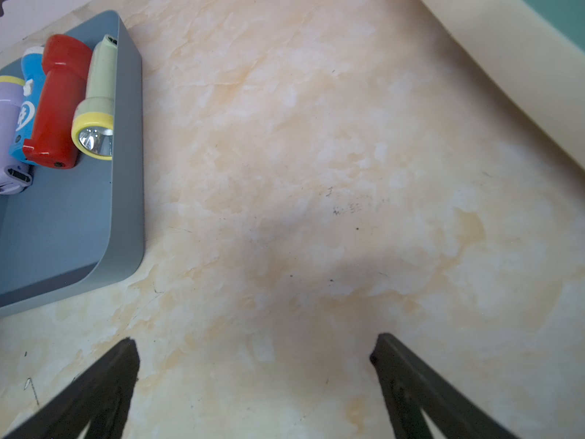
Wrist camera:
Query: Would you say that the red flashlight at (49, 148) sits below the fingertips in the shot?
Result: no
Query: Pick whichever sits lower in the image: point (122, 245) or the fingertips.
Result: the fingertips
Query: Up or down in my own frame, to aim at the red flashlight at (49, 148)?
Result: up
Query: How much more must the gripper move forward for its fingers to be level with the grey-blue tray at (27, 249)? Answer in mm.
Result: about 134 millimetres
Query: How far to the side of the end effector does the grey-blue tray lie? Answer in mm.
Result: left by 225 millimetres
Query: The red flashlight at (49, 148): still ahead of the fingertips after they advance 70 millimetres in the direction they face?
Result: yes
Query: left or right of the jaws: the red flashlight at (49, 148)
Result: left
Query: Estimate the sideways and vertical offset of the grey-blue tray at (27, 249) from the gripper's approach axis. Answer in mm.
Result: left by 225 millimetres, then down by 47 millimetres
